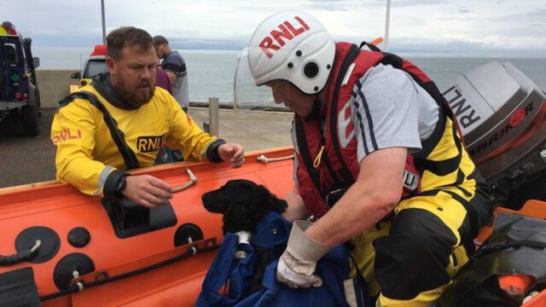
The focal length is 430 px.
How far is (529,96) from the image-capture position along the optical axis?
2.47 metres

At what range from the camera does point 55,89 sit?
1360cm

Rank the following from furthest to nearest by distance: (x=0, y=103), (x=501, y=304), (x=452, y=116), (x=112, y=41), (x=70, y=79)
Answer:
(x=70, y=79) > (x=0, y=103) > (x=112, y=41) > (x=452, y=116) > (x=501, y=304)

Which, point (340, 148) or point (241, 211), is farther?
point (241, 211)

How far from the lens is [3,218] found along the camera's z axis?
195 centimetres

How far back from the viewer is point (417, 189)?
1.66m

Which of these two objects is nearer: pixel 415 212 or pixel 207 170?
pixel 415 212

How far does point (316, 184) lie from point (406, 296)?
0.61m

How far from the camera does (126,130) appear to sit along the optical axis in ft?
8.07

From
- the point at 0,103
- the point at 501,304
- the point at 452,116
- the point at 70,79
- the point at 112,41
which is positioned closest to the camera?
the point at 501,304

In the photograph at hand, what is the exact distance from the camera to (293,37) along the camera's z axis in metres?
1.64

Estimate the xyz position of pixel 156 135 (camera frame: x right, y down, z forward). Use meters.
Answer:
(-0.71, -0.11, 2.64)

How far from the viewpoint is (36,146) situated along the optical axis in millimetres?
8383

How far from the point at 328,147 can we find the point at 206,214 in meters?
0.99

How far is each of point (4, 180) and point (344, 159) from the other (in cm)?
593

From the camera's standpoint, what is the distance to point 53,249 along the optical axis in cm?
192

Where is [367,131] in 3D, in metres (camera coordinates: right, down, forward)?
(0.31, -0.07, 1.43)

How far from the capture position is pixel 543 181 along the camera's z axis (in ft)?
8.46

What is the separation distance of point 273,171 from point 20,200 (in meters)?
1.49

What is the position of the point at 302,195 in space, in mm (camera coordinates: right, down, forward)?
(139, 200, 2039)

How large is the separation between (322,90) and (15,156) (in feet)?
24.5

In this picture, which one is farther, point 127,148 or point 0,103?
point 0,103

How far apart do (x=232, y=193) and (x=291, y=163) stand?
3.67 ft
